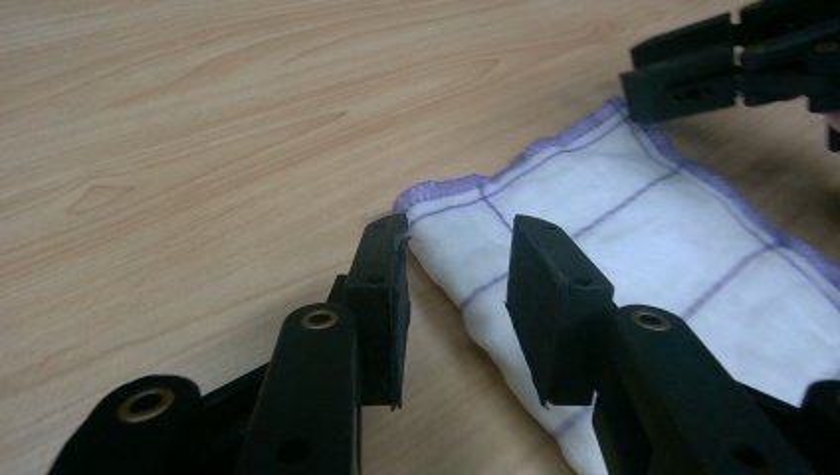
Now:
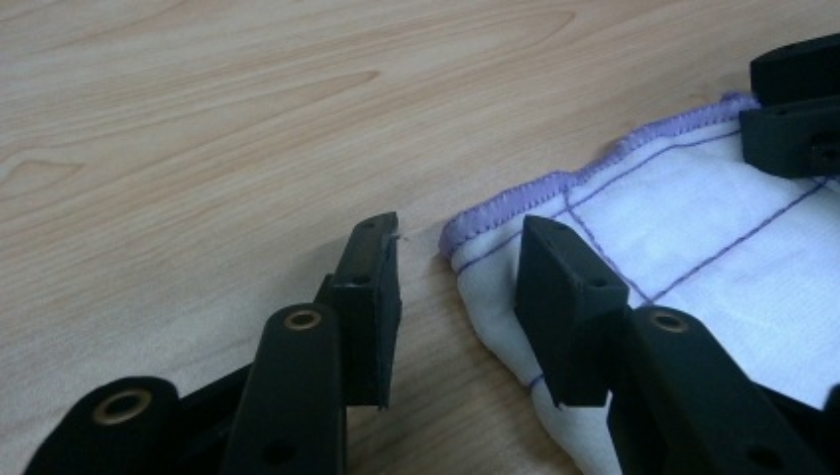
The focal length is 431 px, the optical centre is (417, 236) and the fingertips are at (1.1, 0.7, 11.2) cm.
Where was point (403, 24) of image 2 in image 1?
[364, 76]
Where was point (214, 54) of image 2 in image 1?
[222, 106]
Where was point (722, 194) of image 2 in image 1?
[597, 182]
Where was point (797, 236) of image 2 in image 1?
[652, 208]
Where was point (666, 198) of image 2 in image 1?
[555, 188]
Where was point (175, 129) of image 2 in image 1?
[197, 160]
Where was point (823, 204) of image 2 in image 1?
[673, 185]
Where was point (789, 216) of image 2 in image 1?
[648, 195]
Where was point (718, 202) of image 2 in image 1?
[594, 188]
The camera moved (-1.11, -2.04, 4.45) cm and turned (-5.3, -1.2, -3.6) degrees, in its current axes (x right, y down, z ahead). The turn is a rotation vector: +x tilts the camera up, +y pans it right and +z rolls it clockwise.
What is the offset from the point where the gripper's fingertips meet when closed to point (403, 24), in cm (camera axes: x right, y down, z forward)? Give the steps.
Same point in image 1: (364, 76)
Lens distortion: small
With the camera's turn undone = (364, 76) rotated by (5.3, 1.2, 3.6) degrees = (383, 26)
Disparity in x = 383 - 403 = -20 px
Pixels from centre = 383 - 417 = -34 px
Depth = (focal length · move right - pixels from centre · move ahead) / disparity = (431 · (-1.11) - (-34) · 4.45) / (-20) = (-478.41 - (-151.3)) / (-20) = -327.11 / (-20) = 16.4 cm
Right of the camera = (x - centre x) · depth / focal length = (403 - 417) · 16.4 / 431 = -0.5 cm
Down from the camera = (y - centre y) · depth / focal length = (24 - 236) · 16.4 / 431 = -8.1 cm
Offset = (right, down, depth) - fingertips = (-0.5, -8.1, 16.4) - (1.1, 0.7, 11.2) = (-1.6, -8.8, 5.2) cm
Would closing now pinch that exact spot? no
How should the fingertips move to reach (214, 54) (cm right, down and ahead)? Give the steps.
Same point in image 1: (222, 106)
Lens distortion: small
With the camera's turn undone = (222, 106) rotated by (5.3, 1.2, 3.6) degrees = (236, 50)
Disparity in x = 236 - 214 = 22 px
Pixels from centre = 236 - 417 = -181 px
Depth = (focal length · move right - pixels from centre · move ahead) / disparity = (431 · (-1.11) - (-181) · 4.45) / 22 = (-478.41 - (-805.45)) / 22 = 327.04 / 22 = 14.9 cm
Right of the camera = (x - centre x) · depth / focal length = (214 - 417) · 14.9 / 431 = -7.0 cm
Down from the camera = (y - centre y) · depth / focal length = (54 - 236) · 14.9 / 431 = -6.3 cm
Offset = (right, down, depth) - fingertips = (-7.0, -6.3, 14.9) - (1.1, 0.7, 11.2) = (-8.1, -7.0, 3.7) cm
Would closing now pinch that exact spot? no
